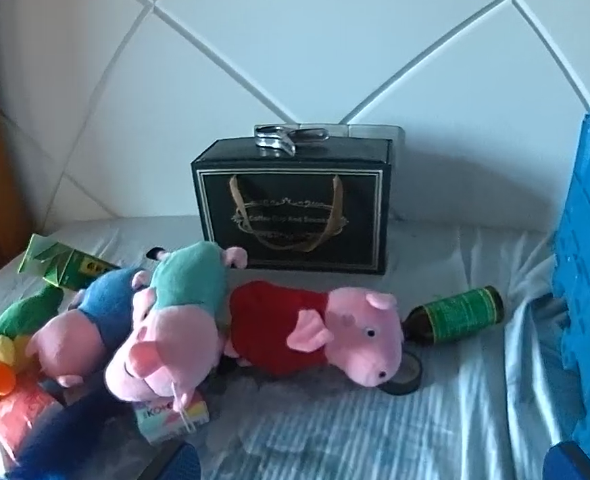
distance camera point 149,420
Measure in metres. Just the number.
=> 0.368
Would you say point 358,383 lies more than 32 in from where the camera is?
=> No.
